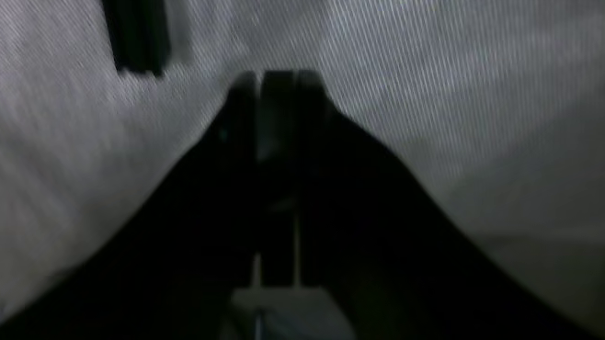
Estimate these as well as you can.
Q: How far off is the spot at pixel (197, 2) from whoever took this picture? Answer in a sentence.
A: The spot at pixel (197, 2) has a depth from the camera of 21 inches.
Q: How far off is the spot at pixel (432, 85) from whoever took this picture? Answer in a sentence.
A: The spot at pixel (432, 85) has a depth from the camera of 23 inches.
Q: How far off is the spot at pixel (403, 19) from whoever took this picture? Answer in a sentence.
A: The spot at pixel (403, 19) has a depth from the camera of 21 inches.
